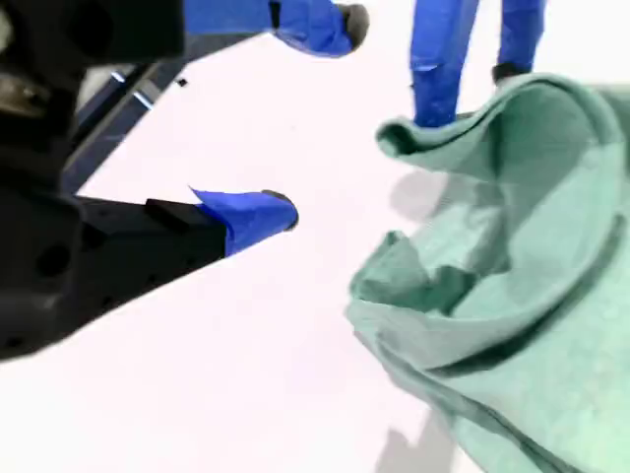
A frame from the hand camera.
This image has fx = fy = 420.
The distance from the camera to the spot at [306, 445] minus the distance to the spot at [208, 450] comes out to -3.8 cm.
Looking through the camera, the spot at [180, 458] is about 23.6 cm away.
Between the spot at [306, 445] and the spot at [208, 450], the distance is 7.0 cm.
